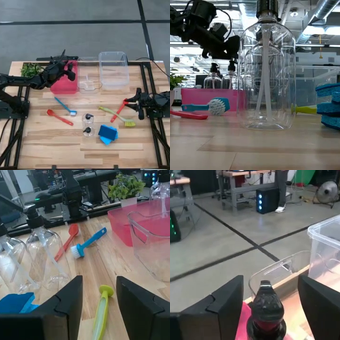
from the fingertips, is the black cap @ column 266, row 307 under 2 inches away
yes
